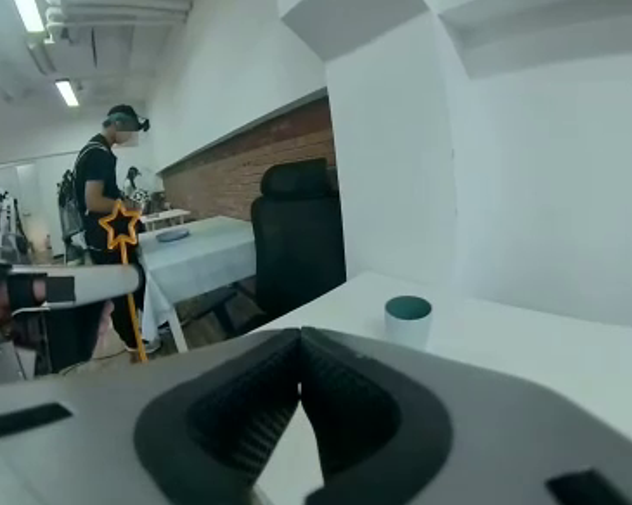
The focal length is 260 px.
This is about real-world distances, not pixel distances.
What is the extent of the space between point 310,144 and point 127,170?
14.676 ft

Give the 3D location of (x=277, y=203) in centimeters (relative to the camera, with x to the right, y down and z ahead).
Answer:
(-17.2, -22.1, 115.5)

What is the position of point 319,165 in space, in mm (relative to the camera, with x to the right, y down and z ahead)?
(16, -360, 1036)

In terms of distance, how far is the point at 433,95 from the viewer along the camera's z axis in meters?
0.52

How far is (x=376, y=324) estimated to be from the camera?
58.6cm

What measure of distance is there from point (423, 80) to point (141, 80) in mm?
4697

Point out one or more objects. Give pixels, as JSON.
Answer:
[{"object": "cup", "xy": [406, 315]}]

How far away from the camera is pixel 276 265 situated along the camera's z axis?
3.855 ft

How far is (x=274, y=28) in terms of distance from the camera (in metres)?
0.92

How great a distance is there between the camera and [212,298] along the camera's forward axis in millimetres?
1053

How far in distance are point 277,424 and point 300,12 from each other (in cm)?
88.2

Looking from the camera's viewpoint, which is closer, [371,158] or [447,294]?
[447,294]

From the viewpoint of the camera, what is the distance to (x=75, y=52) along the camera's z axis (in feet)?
5.71

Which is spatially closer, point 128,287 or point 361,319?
point 128,287

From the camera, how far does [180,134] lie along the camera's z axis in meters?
2.39

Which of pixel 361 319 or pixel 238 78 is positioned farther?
pixel 238 78

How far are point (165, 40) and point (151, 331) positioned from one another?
11.246 ft

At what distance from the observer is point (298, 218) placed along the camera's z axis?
1.11 meters
